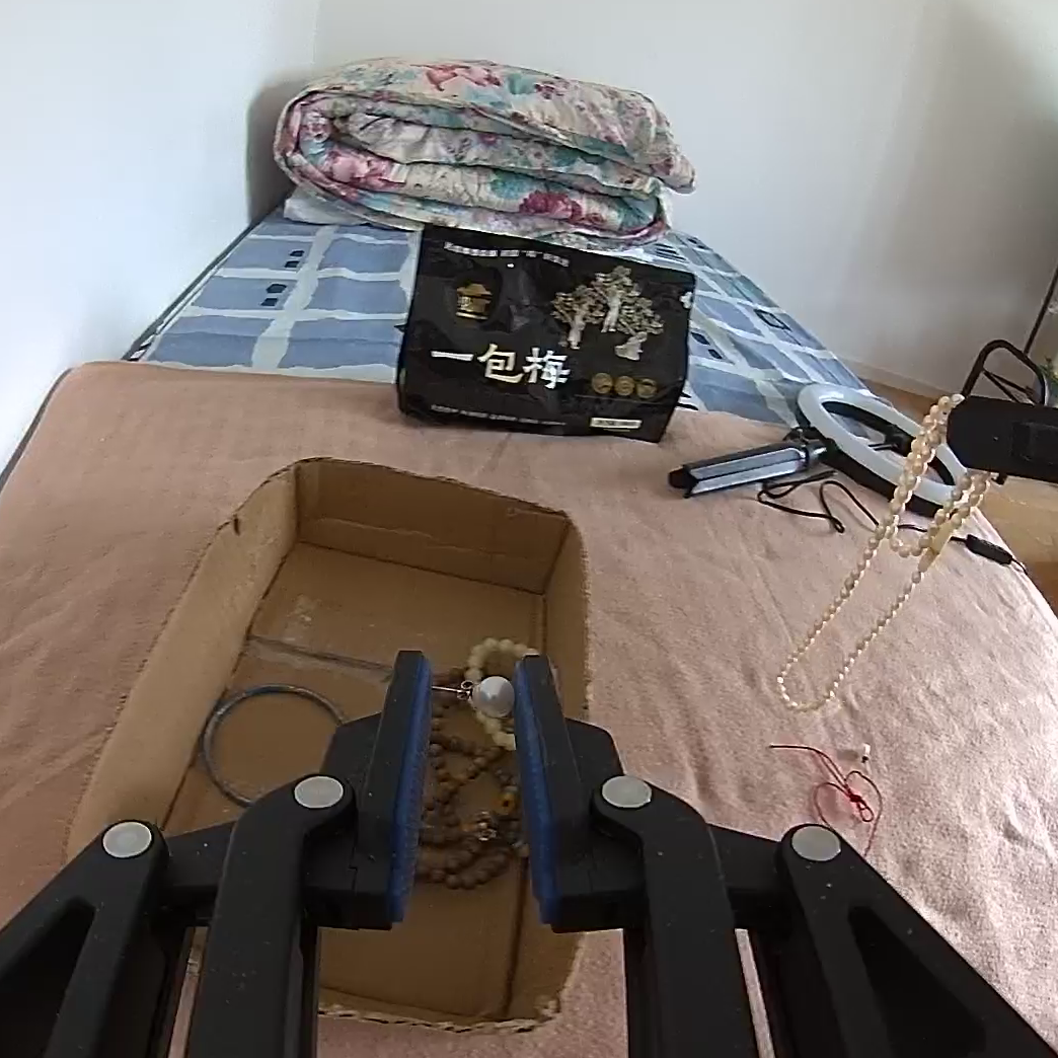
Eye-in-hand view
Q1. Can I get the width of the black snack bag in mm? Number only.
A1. 149

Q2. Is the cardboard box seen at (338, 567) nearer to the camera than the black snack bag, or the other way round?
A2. cardboard box

